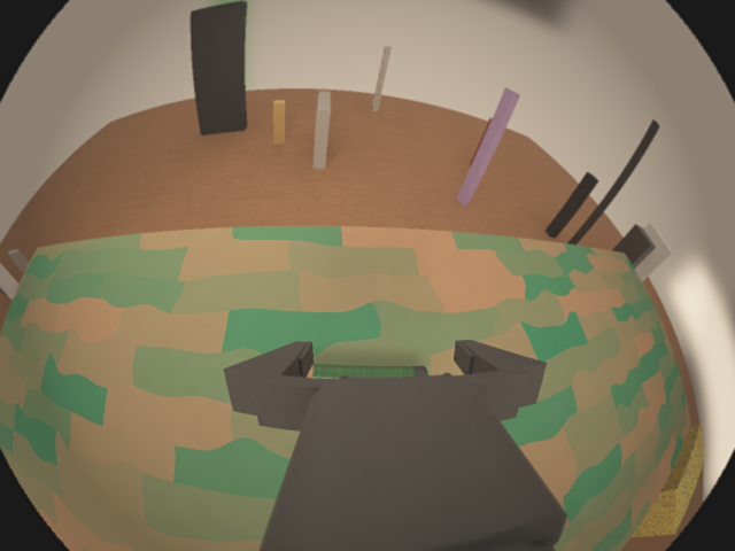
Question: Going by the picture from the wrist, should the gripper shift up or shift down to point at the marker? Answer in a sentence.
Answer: It's down.

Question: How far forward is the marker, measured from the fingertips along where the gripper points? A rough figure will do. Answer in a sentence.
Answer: The marker is 4 centimeters ahead.

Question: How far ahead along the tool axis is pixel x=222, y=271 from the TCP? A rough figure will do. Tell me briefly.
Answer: 10 centimeters or so.

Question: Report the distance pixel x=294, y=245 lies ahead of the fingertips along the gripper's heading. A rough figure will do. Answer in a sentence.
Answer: It's 13 centimeters.

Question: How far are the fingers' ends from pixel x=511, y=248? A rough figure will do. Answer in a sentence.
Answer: Pixel x=511, y=248 is 29 centimeters away.

